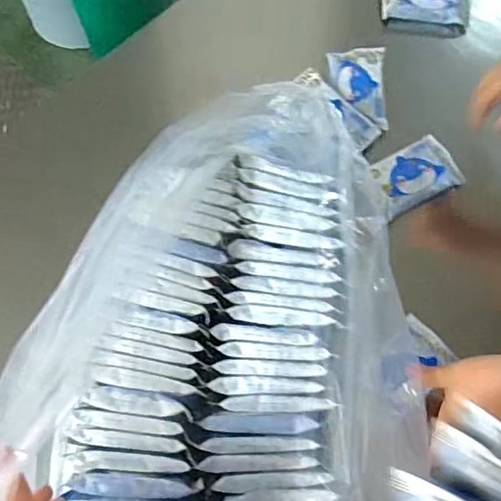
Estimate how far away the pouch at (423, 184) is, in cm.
72.7
